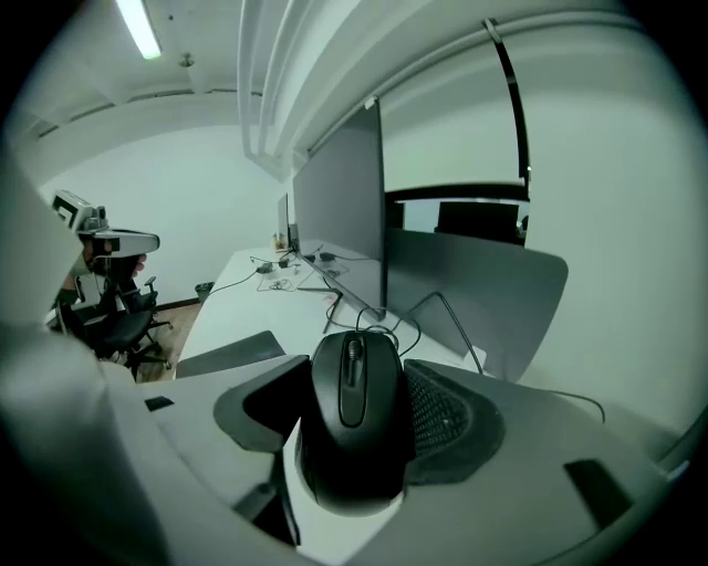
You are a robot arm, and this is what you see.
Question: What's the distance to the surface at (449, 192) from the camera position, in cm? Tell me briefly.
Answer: In camera coordinates, the surface at (449, 192) has a depth of 51.9 centimetres.

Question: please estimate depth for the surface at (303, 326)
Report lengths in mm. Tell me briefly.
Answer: The surface at (303, 326) appears at a camera distance of 462 millimetres.

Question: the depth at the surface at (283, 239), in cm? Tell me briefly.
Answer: The surface at (283, 239) lies at roughly 128.4 centimetres from the camera.

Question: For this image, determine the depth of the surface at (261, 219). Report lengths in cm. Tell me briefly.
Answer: Measured from the camera, the surface at (261, 219) is 221.2 centimetres away.

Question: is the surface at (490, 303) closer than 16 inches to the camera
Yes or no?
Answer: yes

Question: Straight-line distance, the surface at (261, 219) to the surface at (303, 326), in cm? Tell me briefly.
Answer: The straight-line distance between the surface at (261, 219) and the surface at (303, 326) is 236.2 centimetres.

